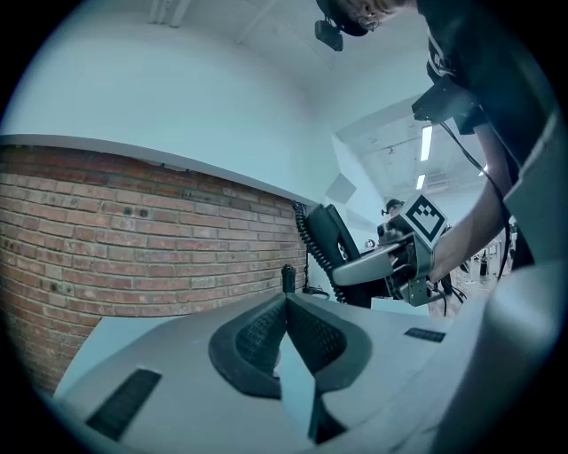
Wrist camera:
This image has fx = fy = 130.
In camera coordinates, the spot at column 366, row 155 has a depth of 2.679 metres.
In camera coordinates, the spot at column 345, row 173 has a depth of 1.006 metres.
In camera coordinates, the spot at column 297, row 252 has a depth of 1.005 metres.
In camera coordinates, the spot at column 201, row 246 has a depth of 0.564 metres.
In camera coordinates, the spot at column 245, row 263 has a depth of 0.707 metres.
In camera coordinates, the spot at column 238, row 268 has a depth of 0.675 metres.
